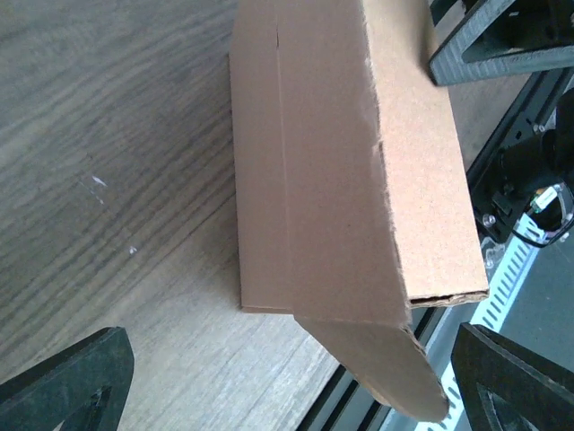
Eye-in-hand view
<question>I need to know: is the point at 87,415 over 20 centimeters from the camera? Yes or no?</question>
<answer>No.</answer>
